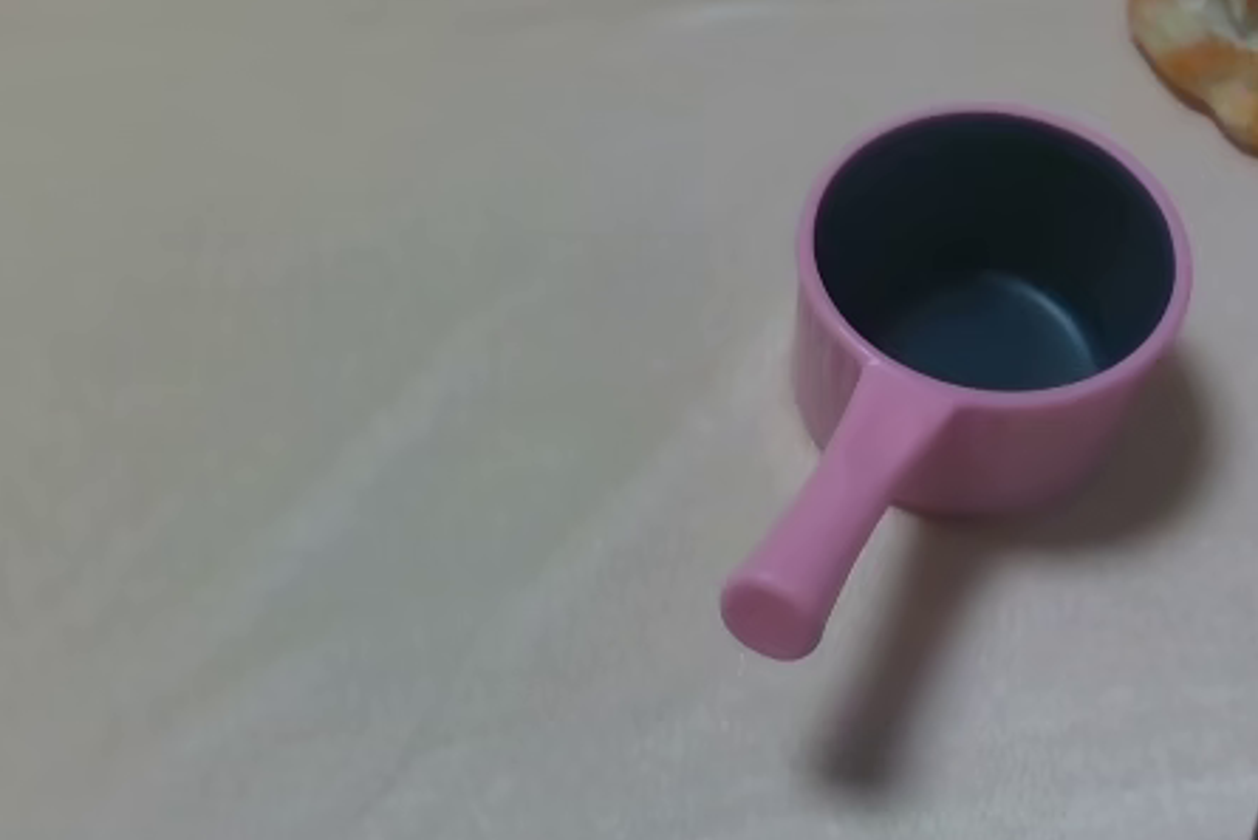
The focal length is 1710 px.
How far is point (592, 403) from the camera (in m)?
0.435
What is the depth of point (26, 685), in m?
0.398
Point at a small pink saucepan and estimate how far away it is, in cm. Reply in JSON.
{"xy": [996, 312], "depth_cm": 44.1}
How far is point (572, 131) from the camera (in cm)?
48.3
